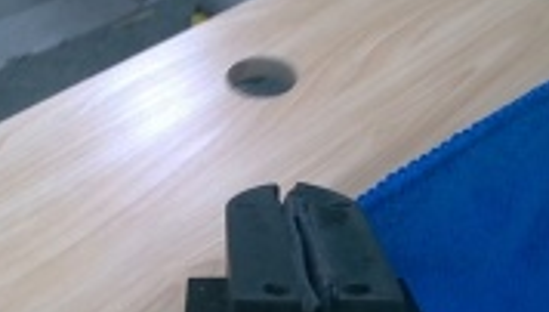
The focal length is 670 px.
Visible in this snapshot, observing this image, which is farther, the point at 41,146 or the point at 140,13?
the point at 140,13

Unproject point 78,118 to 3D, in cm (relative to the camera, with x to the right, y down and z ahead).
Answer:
(-13.1, -2.4, 43.8)

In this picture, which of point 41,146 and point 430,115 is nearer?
point 41,146

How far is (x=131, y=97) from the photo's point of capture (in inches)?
17.98

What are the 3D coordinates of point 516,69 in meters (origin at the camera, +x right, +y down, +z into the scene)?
(0.169, -0.060, 0.492)

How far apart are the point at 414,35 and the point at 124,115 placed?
0.23m

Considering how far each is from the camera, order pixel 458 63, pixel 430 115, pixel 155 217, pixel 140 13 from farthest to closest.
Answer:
pixel 140 13, pixel 458 63, pixel 430 115, pixel 155 217

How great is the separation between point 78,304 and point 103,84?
18.8cm

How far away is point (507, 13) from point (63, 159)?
36.2 cm

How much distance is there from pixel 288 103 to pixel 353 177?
0.262 ft

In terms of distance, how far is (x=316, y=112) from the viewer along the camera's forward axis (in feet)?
1.47

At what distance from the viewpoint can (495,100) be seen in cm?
46.5

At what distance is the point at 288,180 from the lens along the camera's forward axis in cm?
40.1

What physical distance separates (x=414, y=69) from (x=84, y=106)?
0.764ft

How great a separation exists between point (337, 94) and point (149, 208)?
0.16 m

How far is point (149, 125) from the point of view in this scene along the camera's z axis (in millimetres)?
435

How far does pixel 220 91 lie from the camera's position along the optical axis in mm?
465

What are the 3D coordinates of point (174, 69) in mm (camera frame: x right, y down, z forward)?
(-73, -62, 483)

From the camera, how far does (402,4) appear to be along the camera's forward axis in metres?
0.56

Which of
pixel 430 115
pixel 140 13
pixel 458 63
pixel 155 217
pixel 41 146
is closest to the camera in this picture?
pixel 155 217

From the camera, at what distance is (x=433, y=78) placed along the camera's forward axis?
481 millimetres

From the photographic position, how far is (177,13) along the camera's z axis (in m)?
1.66

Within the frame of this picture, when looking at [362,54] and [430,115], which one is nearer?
[430,115]
